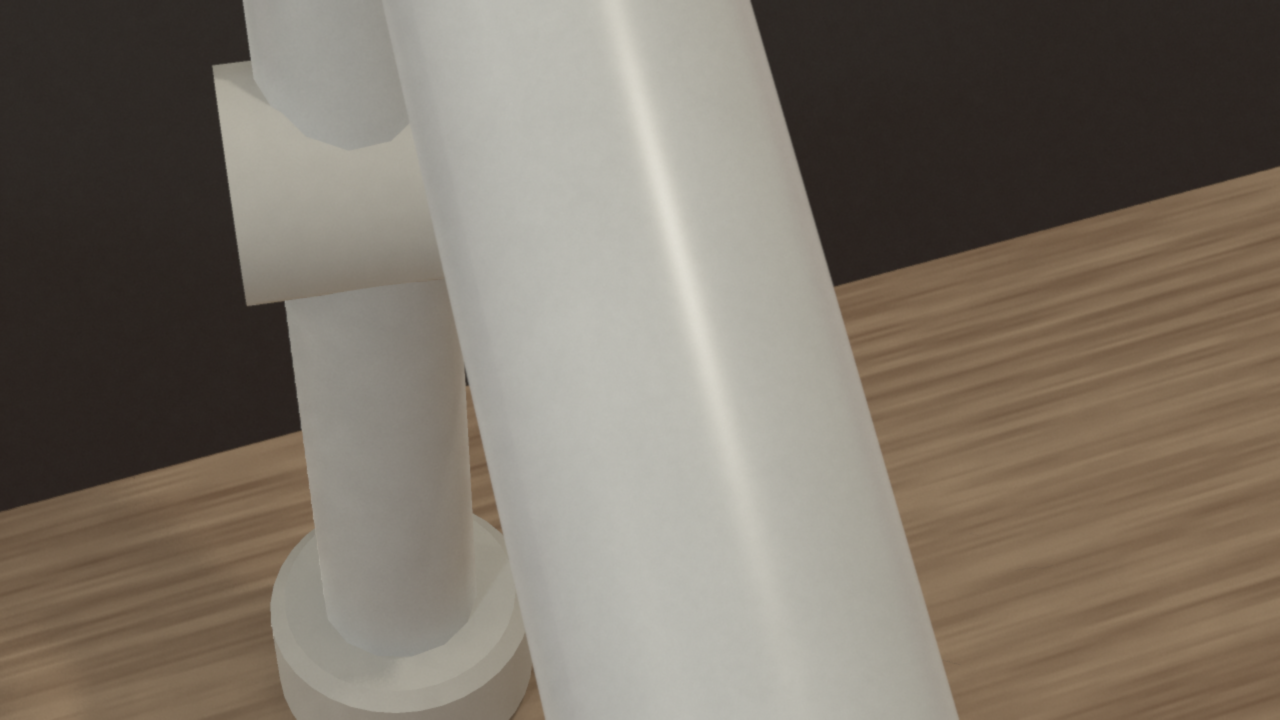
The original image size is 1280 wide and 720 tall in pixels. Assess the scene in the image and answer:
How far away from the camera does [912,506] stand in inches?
30.12

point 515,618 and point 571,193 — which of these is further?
point 515,618

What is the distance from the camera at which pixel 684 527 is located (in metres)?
0.254

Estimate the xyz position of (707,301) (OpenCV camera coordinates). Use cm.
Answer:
(0.7, -0.6, 26.4)

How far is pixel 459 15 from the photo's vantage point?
282 millimetres

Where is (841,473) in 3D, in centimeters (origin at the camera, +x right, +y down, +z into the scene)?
(2.0, 1.1, 26.1)

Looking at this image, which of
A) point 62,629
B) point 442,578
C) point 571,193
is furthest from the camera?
point 62,629

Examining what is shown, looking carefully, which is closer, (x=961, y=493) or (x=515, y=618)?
(x=515, y=618)

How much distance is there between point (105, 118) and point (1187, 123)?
1.887ft

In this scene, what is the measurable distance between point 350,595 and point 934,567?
0.571ft

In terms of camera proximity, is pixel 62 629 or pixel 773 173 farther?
pixel 62 629

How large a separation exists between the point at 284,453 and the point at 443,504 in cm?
13.7

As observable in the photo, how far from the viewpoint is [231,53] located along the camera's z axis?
112.5cm

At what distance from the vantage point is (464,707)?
68.9 cm

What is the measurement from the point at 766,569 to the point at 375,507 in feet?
1.293

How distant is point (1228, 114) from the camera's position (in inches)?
55.17

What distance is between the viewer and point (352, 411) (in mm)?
611

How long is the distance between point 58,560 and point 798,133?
61.5cm

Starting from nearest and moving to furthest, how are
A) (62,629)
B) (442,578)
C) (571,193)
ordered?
(571,193)
(442,578)
(62,629)

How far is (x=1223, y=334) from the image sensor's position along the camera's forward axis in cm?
80.8

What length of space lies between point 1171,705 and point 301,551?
0.778ft

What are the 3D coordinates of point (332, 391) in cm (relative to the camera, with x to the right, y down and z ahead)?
(-7.0, 0.7, 60.9)

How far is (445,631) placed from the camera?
0.687 m
